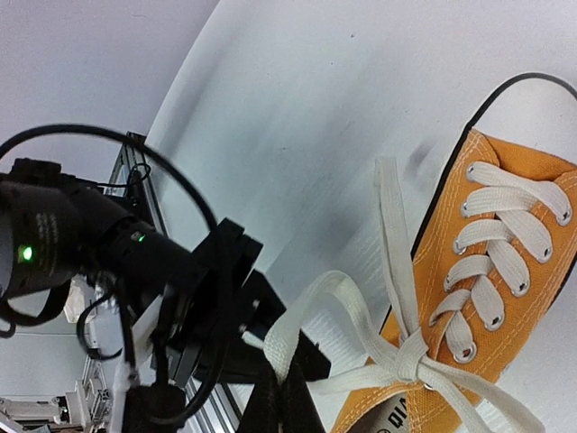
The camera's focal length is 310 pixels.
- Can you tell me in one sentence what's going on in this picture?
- An orange shoe with white laces, loosely tied in front, lies on a white surface beside a black robot arm, with dark gripper fingertips at the bottom edge.
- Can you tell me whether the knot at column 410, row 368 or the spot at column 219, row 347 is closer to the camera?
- the knot at column 410, row 368
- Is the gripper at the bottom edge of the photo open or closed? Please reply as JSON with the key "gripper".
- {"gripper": "closed"}
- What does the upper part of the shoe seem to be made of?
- Canvas-like fabric
